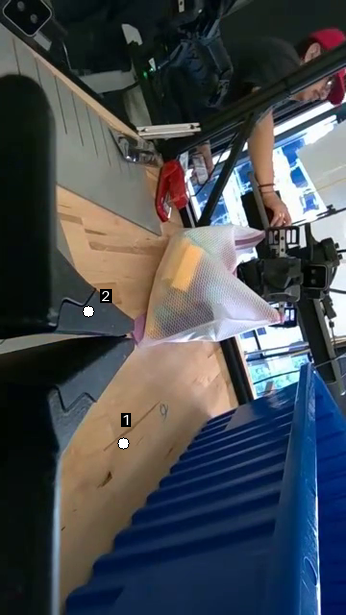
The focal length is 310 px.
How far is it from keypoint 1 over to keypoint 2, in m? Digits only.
0.307
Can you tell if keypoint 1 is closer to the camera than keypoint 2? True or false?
false
